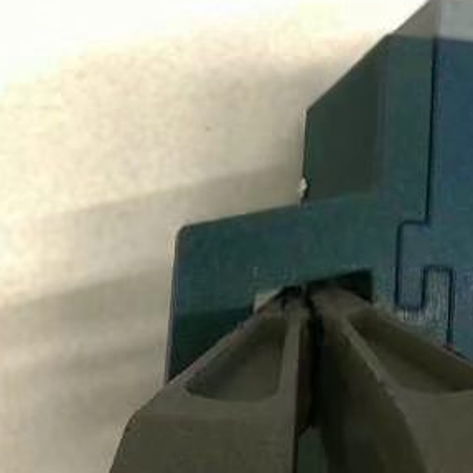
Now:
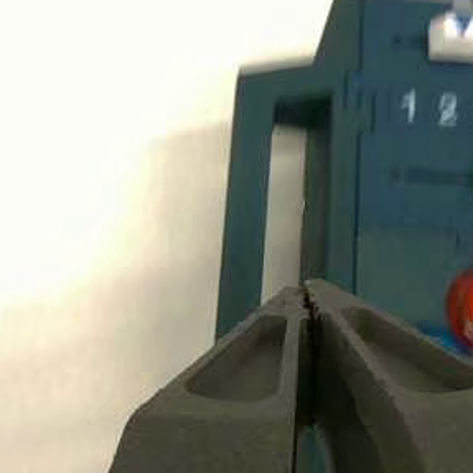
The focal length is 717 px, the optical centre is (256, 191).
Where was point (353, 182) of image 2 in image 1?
hidden
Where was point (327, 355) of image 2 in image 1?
on the gripper
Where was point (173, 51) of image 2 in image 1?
[73, 62]
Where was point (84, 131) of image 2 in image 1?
out of view
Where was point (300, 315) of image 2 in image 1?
on the gripper
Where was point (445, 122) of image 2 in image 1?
out of view
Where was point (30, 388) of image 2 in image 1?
out of view
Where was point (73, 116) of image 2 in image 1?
out of view
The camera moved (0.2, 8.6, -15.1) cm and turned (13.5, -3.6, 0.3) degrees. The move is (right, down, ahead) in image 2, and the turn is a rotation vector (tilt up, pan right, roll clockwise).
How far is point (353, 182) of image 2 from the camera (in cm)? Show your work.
Same point in image 1: hidden, so can't triangulate
Depth by eye ≈ 27.0 cm
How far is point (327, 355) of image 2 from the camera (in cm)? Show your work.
Same point in image 1: it moves with the camera, so can't triangulate
Depth by eye ≈ 11.7 cm
